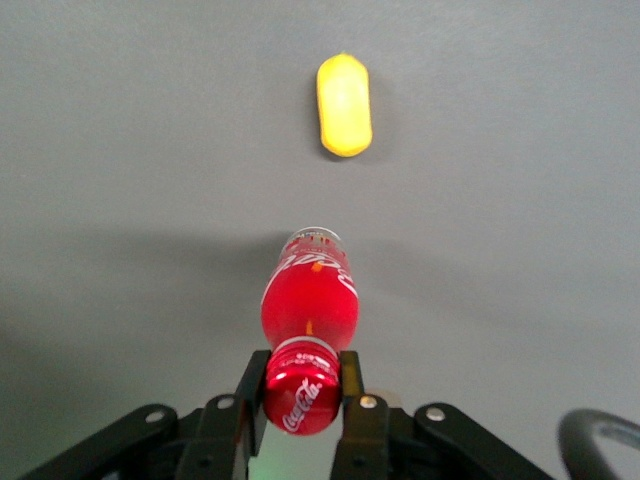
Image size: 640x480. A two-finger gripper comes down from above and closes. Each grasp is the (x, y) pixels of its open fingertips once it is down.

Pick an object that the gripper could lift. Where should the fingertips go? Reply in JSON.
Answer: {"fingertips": [[306, 112], [377, 105]]}

